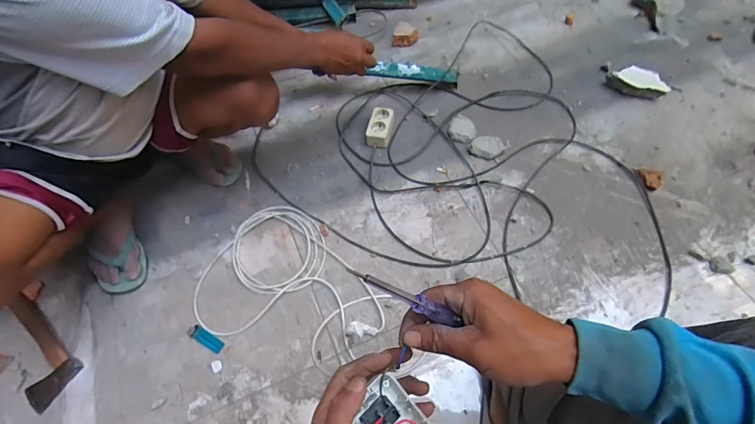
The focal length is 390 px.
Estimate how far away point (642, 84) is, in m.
1.03
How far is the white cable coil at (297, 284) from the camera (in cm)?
80.8
